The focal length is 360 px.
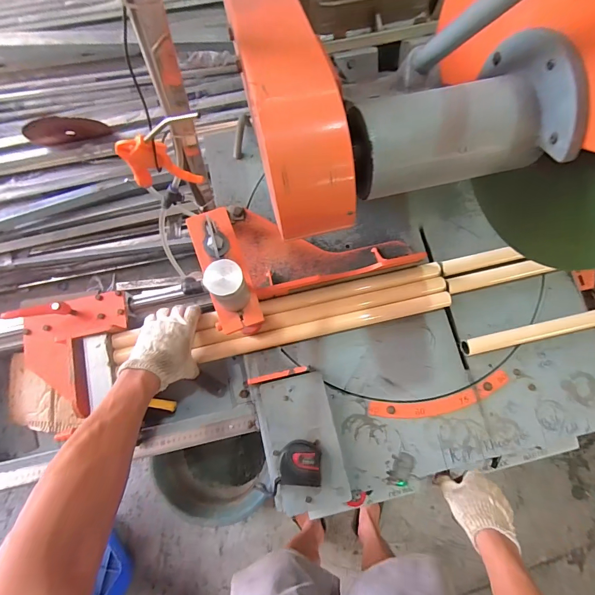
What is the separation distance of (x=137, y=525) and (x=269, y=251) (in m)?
1.077

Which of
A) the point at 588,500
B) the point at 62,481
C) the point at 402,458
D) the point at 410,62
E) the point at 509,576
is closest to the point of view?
the point at 62,481

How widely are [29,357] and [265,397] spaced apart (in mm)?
435

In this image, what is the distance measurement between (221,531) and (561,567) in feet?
3.585

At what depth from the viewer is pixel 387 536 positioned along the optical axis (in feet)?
3.913

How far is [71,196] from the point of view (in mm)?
1312

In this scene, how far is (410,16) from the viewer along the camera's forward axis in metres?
0.525

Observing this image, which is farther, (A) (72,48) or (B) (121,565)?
(A) (72,48)

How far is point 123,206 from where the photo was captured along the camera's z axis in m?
1.385

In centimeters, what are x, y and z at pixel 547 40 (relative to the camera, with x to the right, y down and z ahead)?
(20.0, -20.6, 28.9)

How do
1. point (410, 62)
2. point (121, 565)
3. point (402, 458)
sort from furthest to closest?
point (121, 565) > point (402, 458) > point (410, 62)

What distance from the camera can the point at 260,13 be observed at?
0.324 metres

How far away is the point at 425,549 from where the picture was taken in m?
1.156

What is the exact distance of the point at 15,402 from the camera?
69.8 cm

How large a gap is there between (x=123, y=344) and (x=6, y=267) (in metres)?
0.995

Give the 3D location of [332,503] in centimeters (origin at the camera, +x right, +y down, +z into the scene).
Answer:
(5.3, 31.1, 54.6)

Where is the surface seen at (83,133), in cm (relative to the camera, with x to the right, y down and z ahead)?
(-74.1, -56.9, 125.1)

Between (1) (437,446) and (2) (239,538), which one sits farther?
(2) (239,538)

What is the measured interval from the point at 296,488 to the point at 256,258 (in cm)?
38.9

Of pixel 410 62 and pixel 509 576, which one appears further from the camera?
pixel 509 576

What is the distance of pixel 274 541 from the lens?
1.160 m

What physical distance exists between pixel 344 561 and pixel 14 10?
2.260 m

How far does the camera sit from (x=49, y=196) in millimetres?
1315
